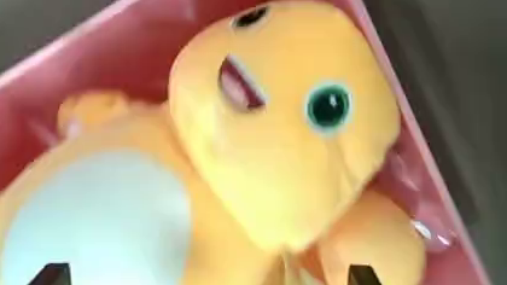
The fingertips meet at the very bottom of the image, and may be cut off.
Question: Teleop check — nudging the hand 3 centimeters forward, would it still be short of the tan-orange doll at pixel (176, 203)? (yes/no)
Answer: Yes

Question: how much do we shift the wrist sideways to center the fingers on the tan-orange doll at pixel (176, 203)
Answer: Left by 19 millimeters

